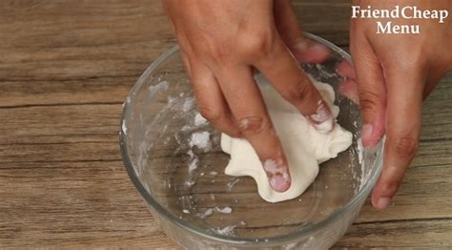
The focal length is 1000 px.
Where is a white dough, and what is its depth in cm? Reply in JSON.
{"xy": [292, 142], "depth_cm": 68.4}
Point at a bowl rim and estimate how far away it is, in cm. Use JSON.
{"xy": [211, 233], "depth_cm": 58.4}
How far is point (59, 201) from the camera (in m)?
0.680
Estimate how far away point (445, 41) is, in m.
0.558
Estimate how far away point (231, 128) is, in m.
0.621
